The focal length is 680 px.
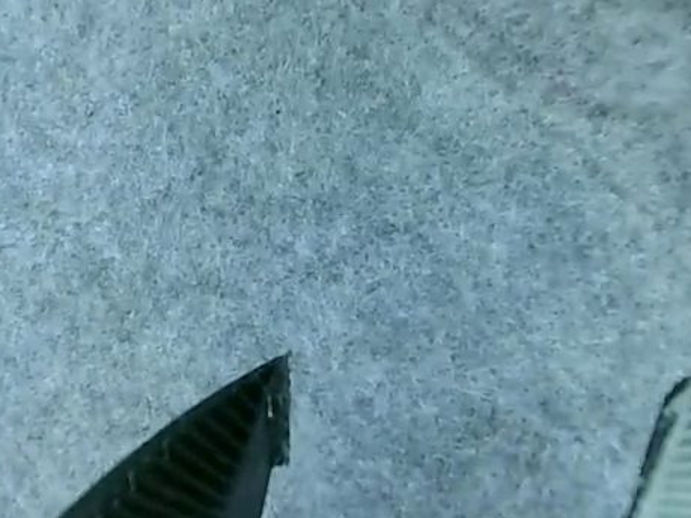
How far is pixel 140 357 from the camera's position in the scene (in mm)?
165

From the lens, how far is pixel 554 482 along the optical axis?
0.464 feet

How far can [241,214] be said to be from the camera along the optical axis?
16.4 centimetres

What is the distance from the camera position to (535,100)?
0.502 ft

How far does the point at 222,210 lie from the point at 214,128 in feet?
0.067

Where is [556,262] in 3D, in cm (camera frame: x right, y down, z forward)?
(4.5, 0.1, 14.8)

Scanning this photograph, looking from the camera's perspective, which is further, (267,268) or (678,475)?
(267,268)

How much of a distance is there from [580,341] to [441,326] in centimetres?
2.9

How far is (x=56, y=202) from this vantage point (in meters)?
0.176

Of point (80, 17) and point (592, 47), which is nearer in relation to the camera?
point (592, 47)

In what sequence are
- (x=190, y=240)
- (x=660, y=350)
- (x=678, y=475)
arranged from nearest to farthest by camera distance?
(x=678, y=475) < (x=660, y=350) < (x=190, y=240)

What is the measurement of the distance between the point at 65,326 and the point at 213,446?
85 millimetres

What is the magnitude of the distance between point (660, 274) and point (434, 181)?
51mm

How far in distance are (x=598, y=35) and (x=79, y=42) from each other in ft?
0.419

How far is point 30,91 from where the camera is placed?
0.593 ft

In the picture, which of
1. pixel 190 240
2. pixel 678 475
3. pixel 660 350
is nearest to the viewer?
pixel 678 475

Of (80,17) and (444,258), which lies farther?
(80,17)

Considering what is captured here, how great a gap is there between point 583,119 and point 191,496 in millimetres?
112

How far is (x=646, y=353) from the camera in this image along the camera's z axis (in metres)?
0.141

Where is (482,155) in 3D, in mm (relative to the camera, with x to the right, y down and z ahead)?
(30, -23, 154)

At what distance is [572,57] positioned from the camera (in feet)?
0.500

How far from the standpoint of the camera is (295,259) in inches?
6.30

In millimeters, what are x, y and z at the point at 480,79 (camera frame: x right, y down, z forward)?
(30, -40, 156)
